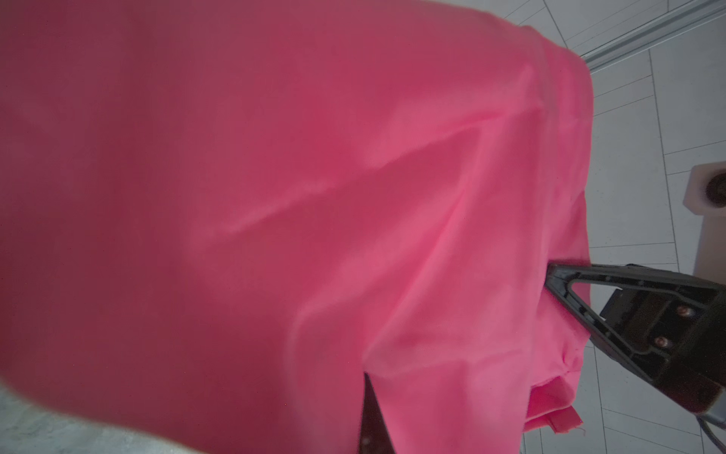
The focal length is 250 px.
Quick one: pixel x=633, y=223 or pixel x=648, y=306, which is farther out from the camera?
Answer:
pixel x=633, y=223
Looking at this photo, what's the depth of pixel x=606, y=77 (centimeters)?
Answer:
57.1
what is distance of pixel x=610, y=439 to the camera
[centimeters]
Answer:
58.1
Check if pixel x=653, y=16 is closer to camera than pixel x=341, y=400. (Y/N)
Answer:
N.
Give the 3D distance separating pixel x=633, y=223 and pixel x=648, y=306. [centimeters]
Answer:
56.0
